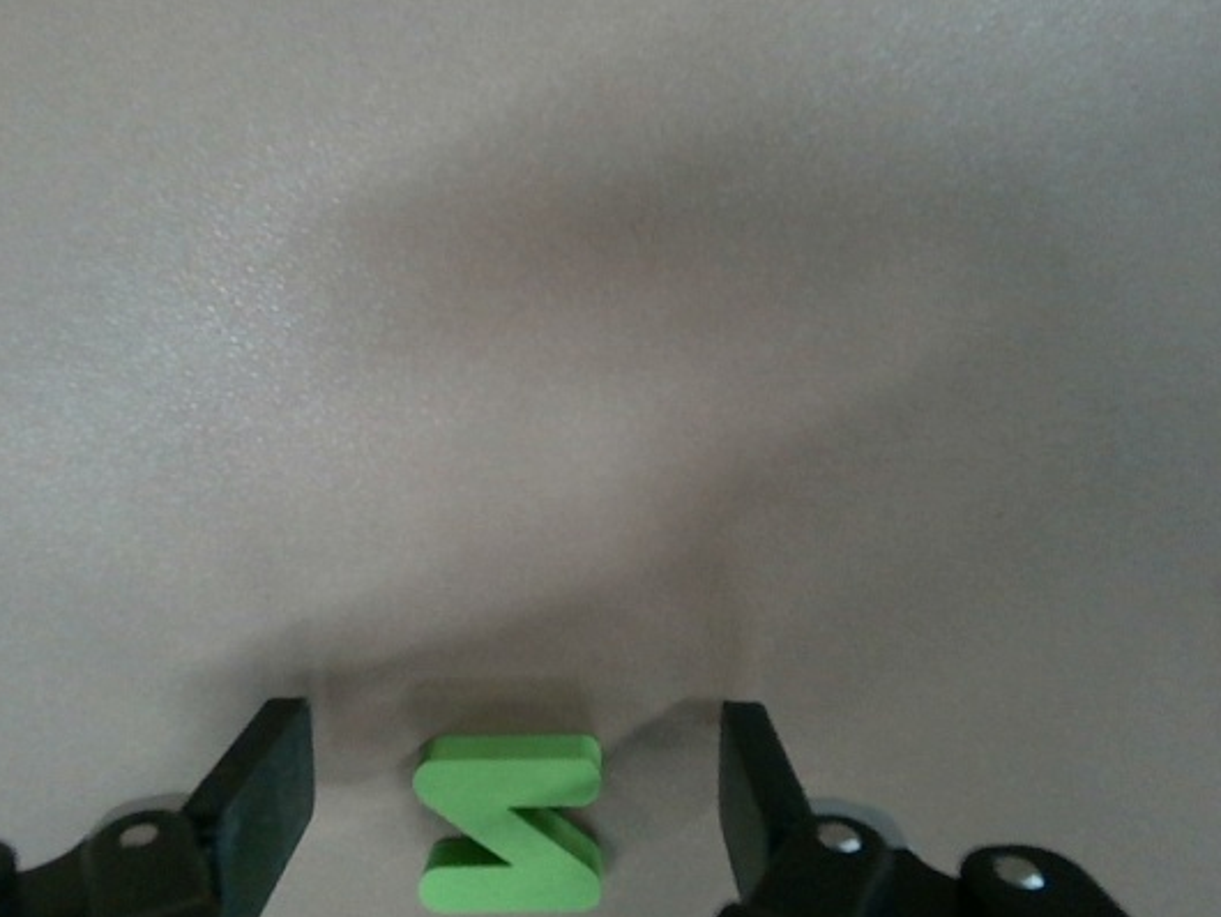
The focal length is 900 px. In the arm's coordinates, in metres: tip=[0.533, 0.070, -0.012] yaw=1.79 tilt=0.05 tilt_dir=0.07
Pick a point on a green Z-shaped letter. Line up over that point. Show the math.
Green Z-shaped letter: pixel (510, 821)
Spot straight below the gripper: (513, 766)
Error right in the picture ≈ -0.001 m
Error up in the picture ≈ -0.004 m
Picture right, in the arm's axes = (cos(yaw), sin(yaw)) = (cos(1.79), sin(1.79)) = (-0.217, 0.976)
Picture up, in the arm's axes = (-sin(yaw), cos(yaw)) = (-0.976, -0.217)
Move = error right × picture right + error up × picture up = -0.001 × (-0.217, 0.976) + (-0.004) × (-0.976, -0.217) = (0.004, 0.000) m
Target = tip + move = (0.533, 0.070) + (0.004, 0.000) = (0.537, 0.070) m
Length of the move = √(0.004² + 0.000²) = 0.004 m
Lined up before the move (within 0.02 m)? 0.004 < 0.02, so yes
